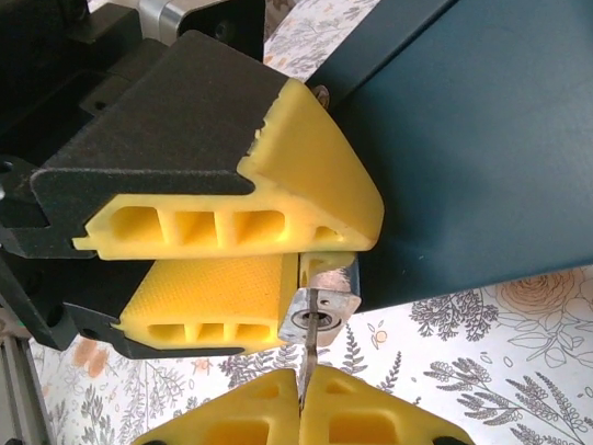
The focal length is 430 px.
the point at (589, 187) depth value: 7 cm.
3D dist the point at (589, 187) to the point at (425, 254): 4 cm.
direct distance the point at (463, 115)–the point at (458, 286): 4 cm.
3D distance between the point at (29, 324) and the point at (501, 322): 21 cm.
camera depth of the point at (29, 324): 11 cm.
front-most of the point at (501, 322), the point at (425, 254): The point at (425, 254).
